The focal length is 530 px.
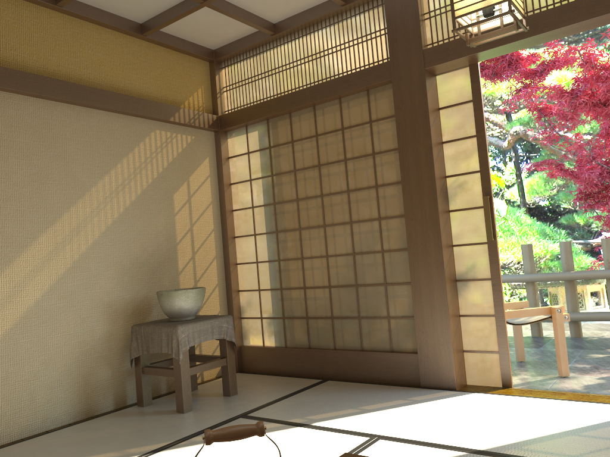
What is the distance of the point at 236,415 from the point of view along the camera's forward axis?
11.2 ft

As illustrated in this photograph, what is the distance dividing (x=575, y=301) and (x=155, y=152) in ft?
14.9

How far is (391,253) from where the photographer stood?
3.96 metres

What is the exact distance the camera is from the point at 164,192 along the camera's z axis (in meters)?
4.42

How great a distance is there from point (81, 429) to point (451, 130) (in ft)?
10.5

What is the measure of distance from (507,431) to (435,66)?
93.6 inches

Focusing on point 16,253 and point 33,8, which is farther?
point 33,8

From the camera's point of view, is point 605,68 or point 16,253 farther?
point 605,68

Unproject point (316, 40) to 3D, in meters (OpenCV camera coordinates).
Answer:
(0.09, -1.56, 4.36)

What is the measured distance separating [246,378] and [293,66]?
2.68 meters

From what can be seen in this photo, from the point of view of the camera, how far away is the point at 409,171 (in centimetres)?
377

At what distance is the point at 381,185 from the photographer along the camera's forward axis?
400cm

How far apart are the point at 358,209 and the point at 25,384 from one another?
8.51 ft

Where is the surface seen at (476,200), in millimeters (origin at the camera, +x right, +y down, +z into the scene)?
(1195, -197, 3687)

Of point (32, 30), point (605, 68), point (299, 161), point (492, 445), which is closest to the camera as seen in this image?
point (492, 445)

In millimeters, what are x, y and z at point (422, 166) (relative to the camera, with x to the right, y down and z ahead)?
(822, -433, 3709)

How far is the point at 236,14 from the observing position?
4.14m

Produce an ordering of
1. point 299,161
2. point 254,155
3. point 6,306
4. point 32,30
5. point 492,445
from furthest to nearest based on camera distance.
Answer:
1. point 254,155
2. point 299,161
3. point 32,30
4. point 6,306
5. point 492,445

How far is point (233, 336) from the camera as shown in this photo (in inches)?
155

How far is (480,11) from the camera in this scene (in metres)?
2.23

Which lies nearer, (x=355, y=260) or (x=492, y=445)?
(x=492, y=445)

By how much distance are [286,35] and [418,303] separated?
8.27 feet

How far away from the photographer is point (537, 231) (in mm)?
9013
